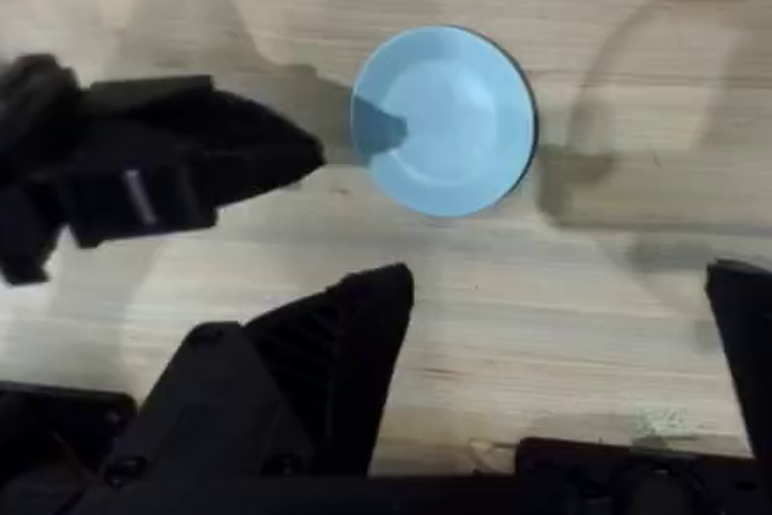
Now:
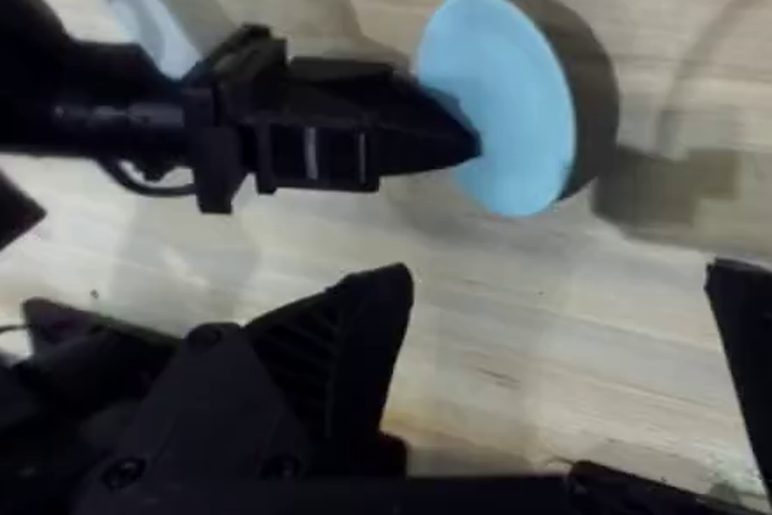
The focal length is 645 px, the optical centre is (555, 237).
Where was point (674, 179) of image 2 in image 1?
[579, 169]
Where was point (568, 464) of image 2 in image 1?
[512, 447]
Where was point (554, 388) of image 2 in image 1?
[496, 374]
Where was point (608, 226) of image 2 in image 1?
[536, 218]
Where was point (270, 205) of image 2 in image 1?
[198, 236]
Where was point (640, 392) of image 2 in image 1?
[575, 364]
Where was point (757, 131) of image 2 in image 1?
[651, 125]
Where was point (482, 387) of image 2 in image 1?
[427, 385]
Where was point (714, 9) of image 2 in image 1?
[608, 29]
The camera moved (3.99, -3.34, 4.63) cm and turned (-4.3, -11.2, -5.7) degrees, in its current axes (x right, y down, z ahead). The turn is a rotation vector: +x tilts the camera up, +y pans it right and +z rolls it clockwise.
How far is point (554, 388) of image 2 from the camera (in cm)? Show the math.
In image 1: (496, 374)
Lens distortion: small
Without the rotation = (496, 374) rotated by (4.3, 11.2, 5.7) degrees = (612, 324)
Parallax in y = 324 − 388 = -64 px
Pixels from centre = 324 − 237 = 87 px
Depth = (focal length × move down − pixels from centre × move ahead) / parallax = (645 × (-3.34) − 87 × 4.63) / (-64) = (-2154.3 − 402.81) / (-64) = -2557.11 / (-64) = 40.0 cm
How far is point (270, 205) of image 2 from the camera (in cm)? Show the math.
In image 1: (198, 236)
Lens distortion: small
Without the rotation = (198, 236) rotated by (4.3, 11.2, 5.7) degrees = (351, 163)
Parallax in x = 351 − 270 = 81 px
Pixels from centre = 351 − 555 = -204 px
Depth = (focal length × move right − pixels from centre × move ahead) / parallax = (645 × 3.99 − (-204) × 4.63) / 81 = (2573.55 − (-944.52)) / 81 = 3518.07 / 81 = 43.4 cm
